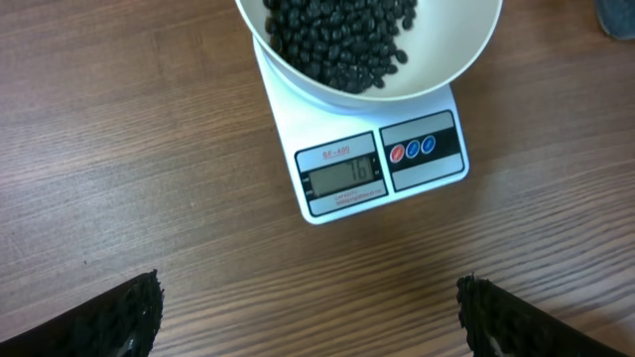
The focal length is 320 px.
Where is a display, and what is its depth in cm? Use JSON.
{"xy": [340, 177], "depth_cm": 26.3}
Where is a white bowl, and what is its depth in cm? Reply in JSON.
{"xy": [448, 38], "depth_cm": 22.8}
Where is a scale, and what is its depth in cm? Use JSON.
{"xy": [371, 157], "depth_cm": 26.6}
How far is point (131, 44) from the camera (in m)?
0.267
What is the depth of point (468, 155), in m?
0.299
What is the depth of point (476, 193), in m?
0.298
